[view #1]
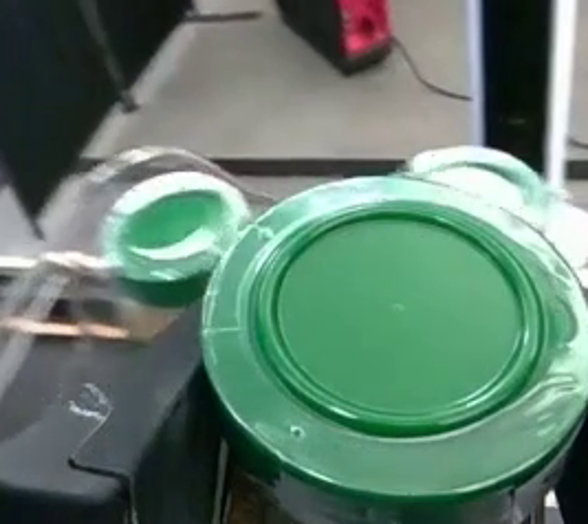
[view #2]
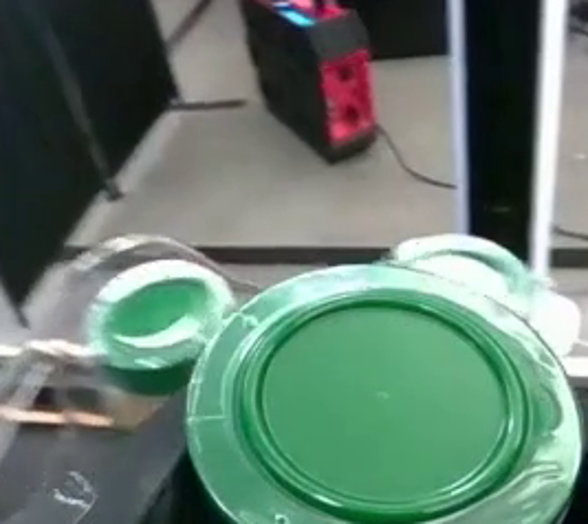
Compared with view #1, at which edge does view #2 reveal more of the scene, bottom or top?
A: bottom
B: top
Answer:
B: top
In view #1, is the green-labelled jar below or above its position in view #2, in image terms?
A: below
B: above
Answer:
B: above
